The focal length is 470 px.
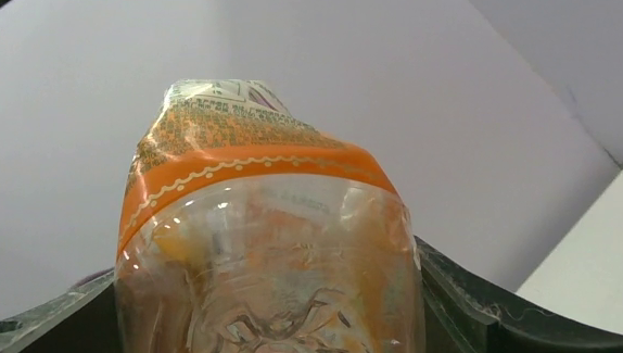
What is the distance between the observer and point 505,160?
2.840 feet

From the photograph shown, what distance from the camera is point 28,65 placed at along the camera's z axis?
0.730m

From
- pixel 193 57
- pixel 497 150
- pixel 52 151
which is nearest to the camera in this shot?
pixel 52 151

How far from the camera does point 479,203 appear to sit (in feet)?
2.771

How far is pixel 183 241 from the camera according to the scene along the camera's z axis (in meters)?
0.091

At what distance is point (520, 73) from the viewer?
0.894 meters

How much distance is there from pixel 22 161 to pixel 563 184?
3.053 feet

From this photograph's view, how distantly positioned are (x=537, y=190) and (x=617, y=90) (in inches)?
8.28

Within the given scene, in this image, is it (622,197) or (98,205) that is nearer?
(98,205)

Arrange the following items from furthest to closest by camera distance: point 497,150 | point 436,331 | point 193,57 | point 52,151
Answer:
point 497,150, point 193,57, point 52,151, point 436,331

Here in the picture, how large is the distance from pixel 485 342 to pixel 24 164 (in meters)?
0.791

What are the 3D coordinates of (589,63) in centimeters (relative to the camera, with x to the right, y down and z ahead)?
(46.9, -19.0, 79.6)

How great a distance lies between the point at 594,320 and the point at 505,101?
0.432 meters

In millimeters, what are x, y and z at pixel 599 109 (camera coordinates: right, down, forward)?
(517, -121, 847)

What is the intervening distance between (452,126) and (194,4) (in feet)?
1.627

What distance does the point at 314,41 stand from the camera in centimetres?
82.6

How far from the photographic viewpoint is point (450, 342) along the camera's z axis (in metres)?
0.089

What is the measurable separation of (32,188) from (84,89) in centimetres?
17.2

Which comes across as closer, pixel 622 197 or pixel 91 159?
pixel 91 159

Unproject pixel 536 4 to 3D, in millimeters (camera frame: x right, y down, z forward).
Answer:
(378, -288, 796)

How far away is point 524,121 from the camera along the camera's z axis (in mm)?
884

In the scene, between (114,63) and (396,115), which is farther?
(396,115)

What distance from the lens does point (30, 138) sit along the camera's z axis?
2.350 ft
